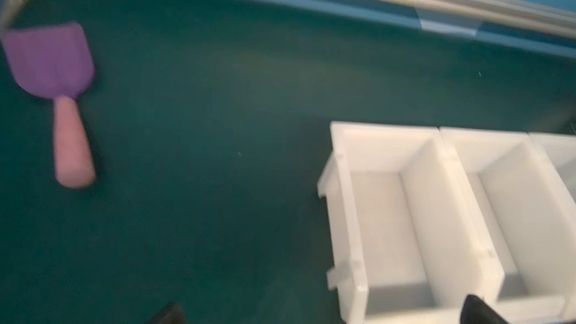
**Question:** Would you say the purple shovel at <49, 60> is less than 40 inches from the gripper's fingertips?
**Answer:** Yes

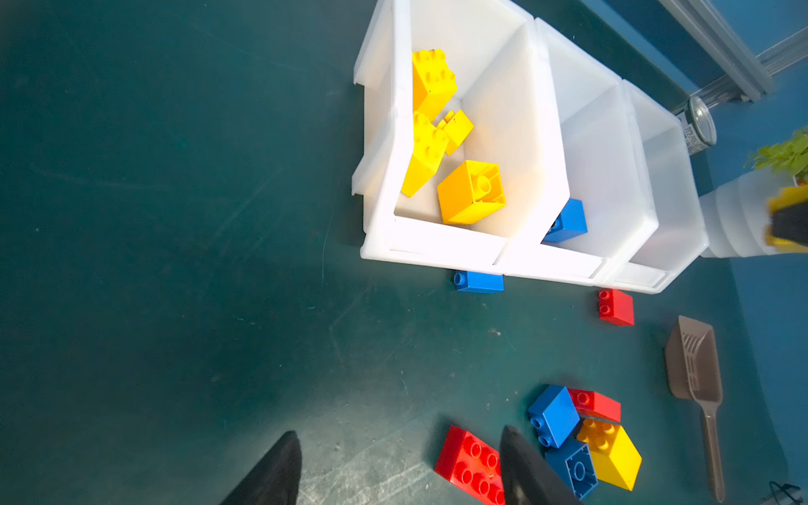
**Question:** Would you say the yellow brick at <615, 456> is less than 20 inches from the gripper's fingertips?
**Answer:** Yes

